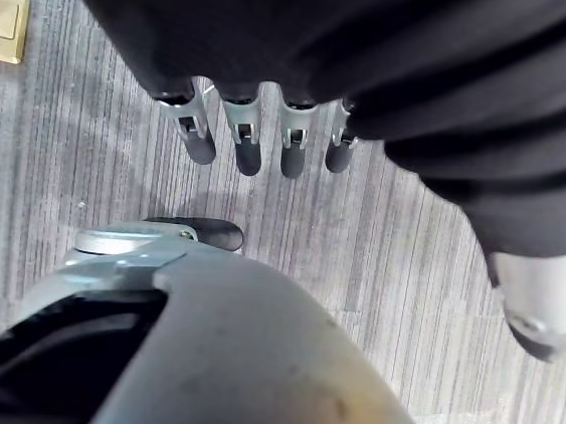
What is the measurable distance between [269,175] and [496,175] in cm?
56.3

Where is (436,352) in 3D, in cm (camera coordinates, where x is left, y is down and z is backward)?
(-38.0, 34.7, -75.3)

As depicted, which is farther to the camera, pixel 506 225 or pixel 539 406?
pixel 539 406

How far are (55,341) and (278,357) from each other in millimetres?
63

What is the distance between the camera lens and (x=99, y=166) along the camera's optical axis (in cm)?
55.4

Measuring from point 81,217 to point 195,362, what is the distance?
586mm

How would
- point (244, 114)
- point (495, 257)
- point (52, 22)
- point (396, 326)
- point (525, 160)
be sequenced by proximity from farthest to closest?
point (396, 326) → point (52, 22) → point (244, 114) → point (495, 257) → point (525, 160)

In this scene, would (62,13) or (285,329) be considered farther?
(62,13)

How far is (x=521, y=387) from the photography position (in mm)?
845

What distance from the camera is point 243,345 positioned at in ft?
0.256

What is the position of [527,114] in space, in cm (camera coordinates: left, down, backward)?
(-4.2, -1.7, -5.4)

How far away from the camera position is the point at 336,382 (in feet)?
0.246

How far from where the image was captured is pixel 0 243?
53.4cm

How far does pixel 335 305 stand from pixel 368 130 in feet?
2.122

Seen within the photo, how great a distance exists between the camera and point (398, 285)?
2.325 ft

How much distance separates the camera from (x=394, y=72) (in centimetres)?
6.1

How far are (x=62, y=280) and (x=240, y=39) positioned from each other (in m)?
0.143

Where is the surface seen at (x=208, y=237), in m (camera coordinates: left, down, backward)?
(0.135, 0.047, -0.572)

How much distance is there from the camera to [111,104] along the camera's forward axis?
545 mm

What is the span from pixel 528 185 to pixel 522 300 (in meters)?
0.043

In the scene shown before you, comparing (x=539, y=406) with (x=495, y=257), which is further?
(x=539, y=406)

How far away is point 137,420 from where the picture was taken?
0.190 feet

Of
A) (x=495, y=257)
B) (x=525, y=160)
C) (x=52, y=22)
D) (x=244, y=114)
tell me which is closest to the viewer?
(x=525, y=160)
